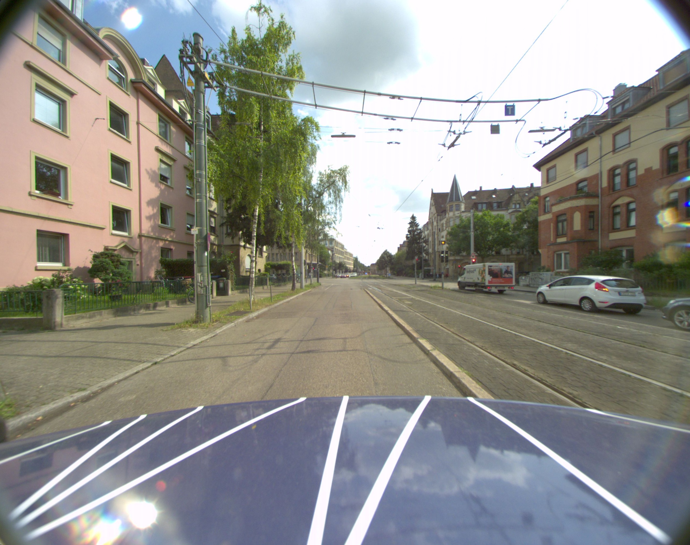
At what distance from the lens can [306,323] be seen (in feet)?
26.8

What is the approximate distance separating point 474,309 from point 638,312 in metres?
5.76

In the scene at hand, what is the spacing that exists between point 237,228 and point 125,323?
1469 cm

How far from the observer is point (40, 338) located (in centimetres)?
606

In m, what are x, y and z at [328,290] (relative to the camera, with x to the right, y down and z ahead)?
(-1.79, 1.46, 23.75)

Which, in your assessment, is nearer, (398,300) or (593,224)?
(398,300)

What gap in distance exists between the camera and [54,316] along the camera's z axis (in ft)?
20.5

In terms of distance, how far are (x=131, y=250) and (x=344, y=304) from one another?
13.8m

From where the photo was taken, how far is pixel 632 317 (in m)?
8.90

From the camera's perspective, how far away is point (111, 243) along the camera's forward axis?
13988 millimetres

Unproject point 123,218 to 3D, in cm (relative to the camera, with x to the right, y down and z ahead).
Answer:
(-1453, -371, 1580)

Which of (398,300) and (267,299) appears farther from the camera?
(267,299)

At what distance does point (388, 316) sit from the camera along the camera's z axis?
8.51m

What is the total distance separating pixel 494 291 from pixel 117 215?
2842cm

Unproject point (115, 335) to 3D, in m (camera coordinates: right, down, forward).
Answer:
(-6.07, 1.58, 6.38)

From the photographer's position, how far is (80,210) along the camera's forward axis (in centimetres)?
1230

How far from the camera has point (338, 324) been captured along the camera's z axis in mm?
7831

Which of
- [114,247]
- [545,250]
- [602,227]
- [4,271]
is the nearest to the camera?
[4,271]

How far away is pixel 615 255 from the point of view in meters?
19.7

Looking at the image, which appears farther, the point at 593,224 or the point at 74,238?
the point at 593,224

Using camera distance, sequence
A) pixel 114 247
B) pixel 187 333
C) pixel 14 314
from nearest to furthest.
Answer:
pixel 187 333
pixel 14 314
pixel 114 247

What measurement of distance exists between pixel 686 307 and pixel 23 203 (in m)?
23.1

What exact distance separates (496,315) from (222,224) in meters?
22.7
